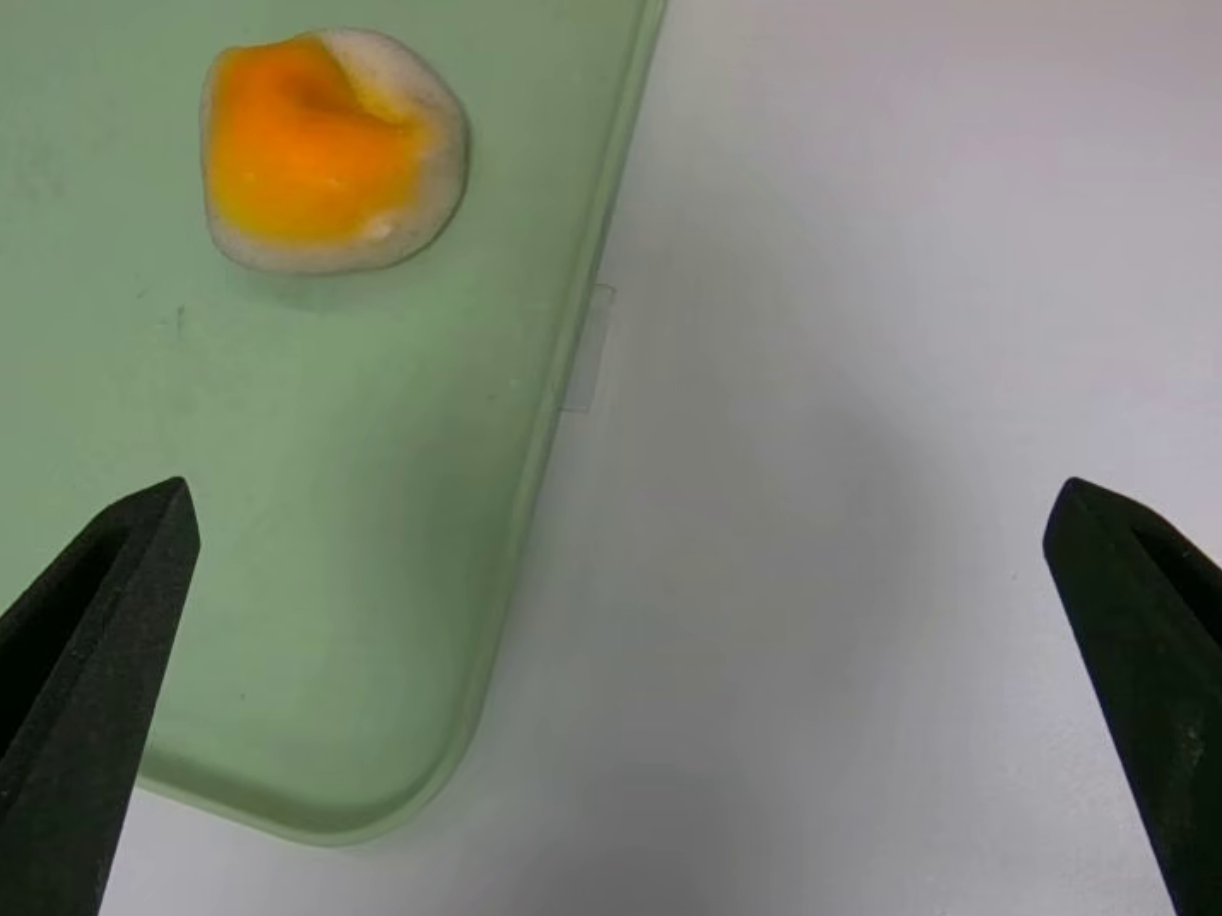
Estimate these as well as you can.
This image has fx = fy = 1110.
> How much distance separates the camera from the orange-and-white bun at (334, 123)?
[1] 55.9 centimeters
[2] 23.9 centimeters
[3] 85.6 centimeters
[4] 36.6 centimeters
[2] 23.9 centimeters
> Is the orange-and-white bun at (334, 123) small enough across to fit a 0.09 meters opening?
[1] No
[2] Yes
[2] Yes
